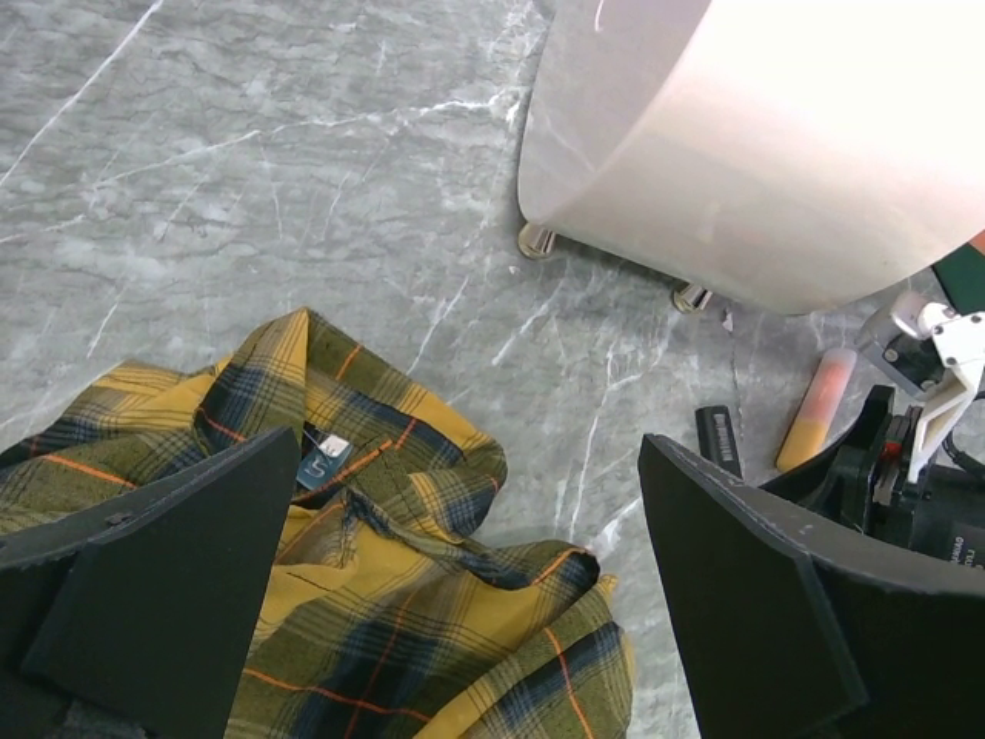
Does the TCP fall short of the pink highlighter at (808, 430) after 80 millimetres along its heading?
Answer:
yes
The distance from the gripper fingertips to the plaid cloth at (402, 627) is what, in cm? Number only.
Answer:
19.6
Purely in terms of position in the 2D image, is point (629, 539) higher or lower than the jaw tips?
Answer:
lower
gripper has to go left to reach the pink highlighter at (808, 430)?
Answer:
no
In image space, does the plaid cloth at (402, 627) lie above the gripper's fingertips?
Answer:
no
